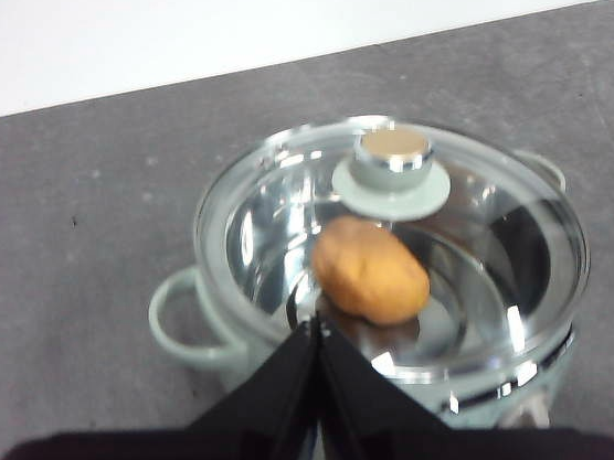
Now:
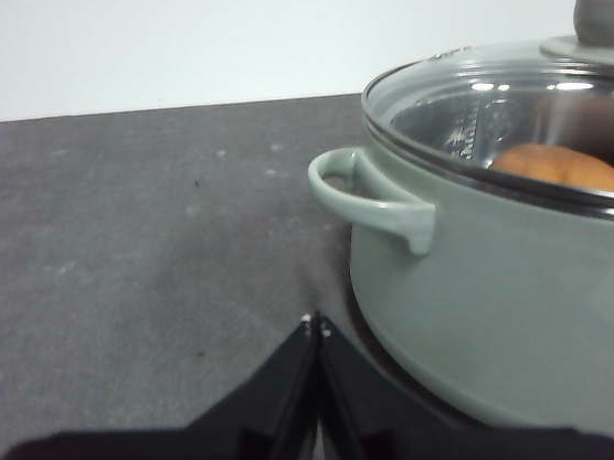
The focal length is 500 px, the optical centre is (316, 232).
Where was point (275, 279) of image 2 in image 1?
hidden
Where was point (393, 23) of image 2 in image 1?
[259, 3]
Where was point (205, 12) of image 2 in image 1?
[58, 9]
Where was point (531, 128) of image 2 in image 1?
hidden
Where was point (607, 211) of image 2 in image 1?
hidden
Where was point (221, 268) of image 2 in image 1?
[104, 326]
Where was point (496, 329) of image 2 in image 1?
hidden
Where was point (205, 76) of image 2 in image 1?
[70, 72]
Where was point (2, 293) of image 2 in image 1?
out of view
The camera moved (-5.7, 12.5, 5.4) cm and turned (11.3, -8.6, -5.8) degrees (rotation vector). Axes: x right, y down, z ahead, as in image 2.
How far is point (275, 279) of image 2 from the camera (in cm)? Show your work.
Same point in image 1: hidden, so can't triangulate
Estimated depth ~ 36.9 cm
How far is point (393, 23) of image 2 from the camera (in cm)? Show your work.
Same point in image 1: (259, 3)
Lens distortion: small
Without the rotation = (259, 3) rotated by (-11.3, 8.6, 5.8) degrees = (353, 114)
Shift in y = 114 - 23 = 91 px
Pixels from centre = 114 - 232 = -118 px
Depth = (focal length * move down - pixels from centre * move ahead) / shift = (500 * 12.5 - (-118) * 5.4) / 91 = (6250 - (-637.2)) / 91 = 6887.2 / 91 = 75.7 cm
